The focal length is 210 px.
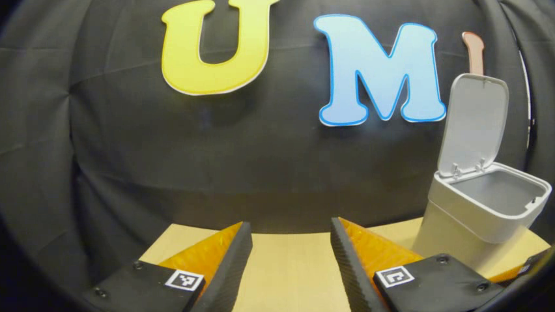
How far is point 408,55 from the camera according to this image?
42.4 centimetres

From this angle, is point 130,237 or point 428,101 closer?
point 428,101

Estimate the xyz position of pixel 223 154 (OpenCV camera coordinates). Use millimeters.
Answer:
(-139, -2, 525)

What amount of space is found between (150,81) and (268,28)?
0.368 metres

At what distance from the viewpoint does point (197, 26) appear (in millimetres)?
426

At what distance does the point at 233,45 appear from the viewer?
446mm

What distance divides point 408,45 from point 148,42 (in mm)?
757

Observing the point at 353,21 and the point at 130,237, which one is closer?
the point at 353,21

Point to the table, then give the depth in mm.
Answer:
[288, 288], 384 mm

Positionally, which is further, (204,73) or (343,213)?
(343,213)

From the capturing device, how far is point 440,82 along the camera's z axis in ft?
1.444

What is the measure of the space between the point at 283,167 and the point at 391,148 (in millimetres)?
296

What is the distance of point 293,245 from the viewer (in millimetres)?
546

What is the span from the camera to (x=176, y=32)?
43.0 cm

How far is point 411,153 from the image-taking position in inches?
19.69

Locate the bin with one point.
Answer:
(483, 210)

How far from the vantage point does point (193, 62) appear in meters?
0.454

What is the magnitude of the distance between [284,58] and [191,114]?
0.940ft

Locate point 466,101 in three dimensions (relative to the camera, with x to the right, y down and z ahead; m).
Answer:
(0.342, -0.097, 0.249)
